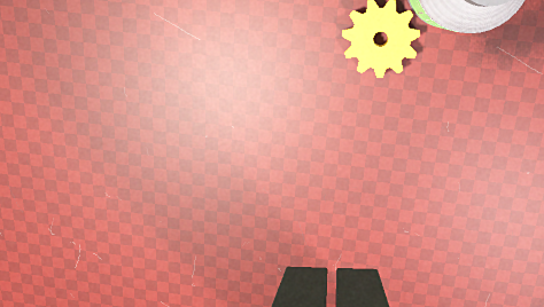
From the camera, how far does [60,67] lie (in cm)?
36.4

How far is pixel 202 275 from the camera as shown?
39.3 cm

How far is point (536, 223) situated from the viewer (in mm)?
317

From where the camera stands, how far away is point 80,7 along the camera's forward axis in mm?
346

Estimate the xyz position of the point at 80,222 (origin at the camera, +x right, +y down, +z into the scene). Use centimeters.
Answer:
(-15.4, 5.7, 40.3)

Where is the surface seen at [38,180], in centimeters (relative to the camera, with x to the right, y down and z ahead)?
(-18.5, 2.1, 39.9)

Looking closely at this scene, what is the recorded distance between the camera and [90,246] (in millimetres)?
408

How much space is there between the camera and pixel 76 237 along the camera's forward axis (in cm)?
40.8

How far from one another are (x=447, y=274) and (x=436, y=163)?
9.4cm

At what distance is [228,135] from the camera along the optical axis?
350mm

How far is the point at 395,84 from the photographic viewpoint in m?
0.311
